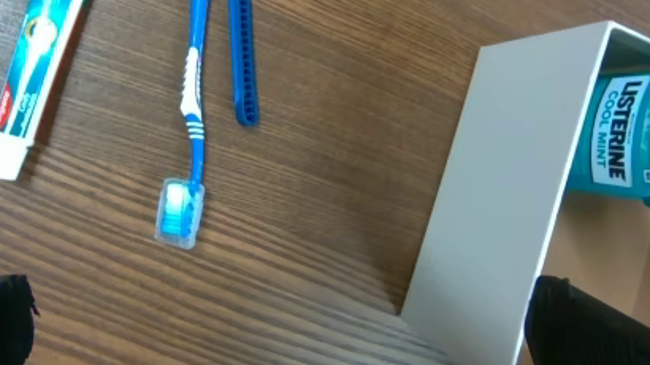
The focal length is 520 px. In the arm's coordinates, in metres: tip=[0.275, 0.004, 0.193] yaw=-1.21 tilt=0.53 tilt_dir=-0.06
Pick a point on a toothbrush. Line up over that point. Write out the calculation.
Toothbrush: pixel (181, 202)
Where the gripper would land: (196, 187)
Error right in the picture: about -0.009 m
Error up in the picture: about -0.009 m
Picture right, in the arm's axes = (cos(yaw), sin(yaw)) = (cos(-1.21), sin(-1.21)) = (0.353, -0.936)
Picture up, in the arm's axes = (-sin(yaw), cos(yaw)) = (0.936, 0.353)
Move = error right * picture right + error up * picture up = -0.009 * (0.353, -0.936) + (-0.009) * (0.936, 0.353) = (-0.012, 0.005) m
Goal = tip + move = (0.275, 0.004) + (-0.012, 0.005) = (0.263, 0.009) m
Distance to move = sqrt((-0.012)^2 + 0.005^2) = 0.013 m
Lined up before moving (within 0.02 m)? 0.013 < 0.02, so yes
